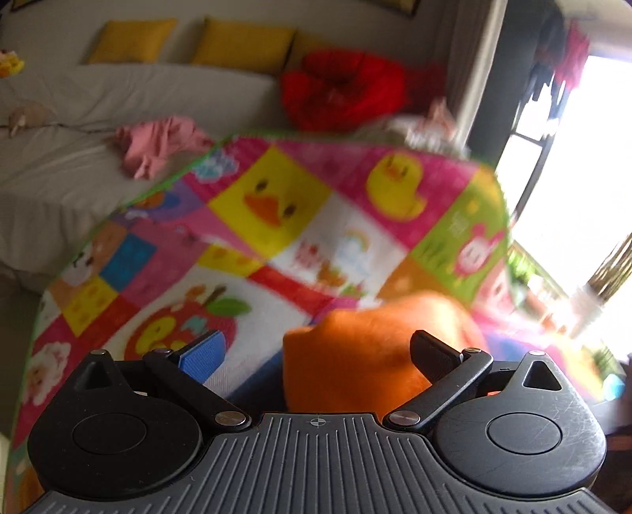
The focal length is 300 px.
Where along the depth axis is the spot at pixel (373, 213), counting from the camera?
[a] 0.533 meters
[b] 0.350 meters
a

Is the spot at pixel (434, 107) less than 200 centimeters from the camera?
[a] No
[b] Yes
b

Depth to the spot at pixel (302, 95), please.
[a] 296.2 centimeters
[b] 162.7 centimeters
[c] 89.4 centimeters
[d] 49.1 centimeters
c

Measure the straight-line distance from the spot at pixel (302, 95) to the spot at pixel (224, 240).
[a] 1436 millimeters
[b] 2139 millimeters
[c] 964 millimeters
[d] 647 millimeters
d

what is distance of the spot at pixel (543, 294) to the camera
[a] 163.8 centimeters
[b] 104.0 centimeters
a

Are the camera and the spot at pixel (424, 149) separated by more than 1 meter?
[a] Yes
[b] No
b

